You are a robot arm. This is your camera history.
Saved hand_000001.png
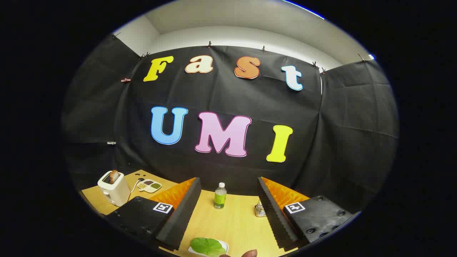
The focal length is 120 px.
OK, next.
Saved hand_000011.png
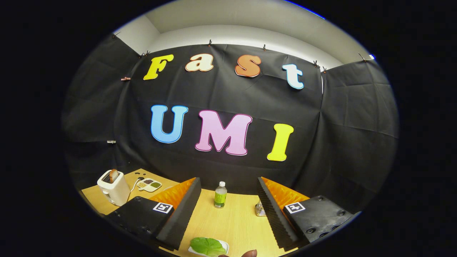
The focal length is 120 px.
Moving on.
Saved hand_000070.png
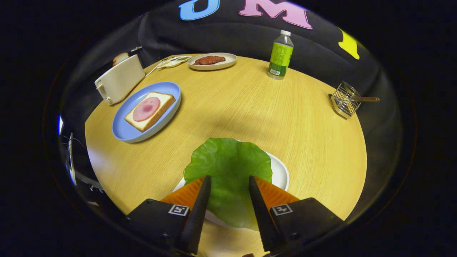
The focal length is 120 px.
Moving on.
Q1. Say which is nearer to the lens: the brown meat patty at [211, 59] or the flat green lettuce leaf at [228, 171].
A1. flat green lettuce leaf

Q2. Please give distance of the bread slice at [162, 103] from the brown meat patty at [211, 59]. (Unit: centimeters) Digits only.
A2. 32.7

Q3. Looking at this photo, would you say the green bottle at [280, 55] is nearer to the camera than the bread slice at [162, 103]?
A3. No.

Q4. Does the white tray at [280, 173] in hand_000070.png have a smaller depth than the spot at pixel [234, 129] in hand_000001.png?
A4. Yes.

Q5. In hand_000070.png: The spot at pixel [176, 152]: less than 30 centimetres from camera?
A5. Yes.

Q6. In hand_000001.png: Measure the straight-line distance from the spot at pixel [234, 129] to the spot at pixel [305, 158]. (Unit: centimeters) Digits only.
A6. 64.2

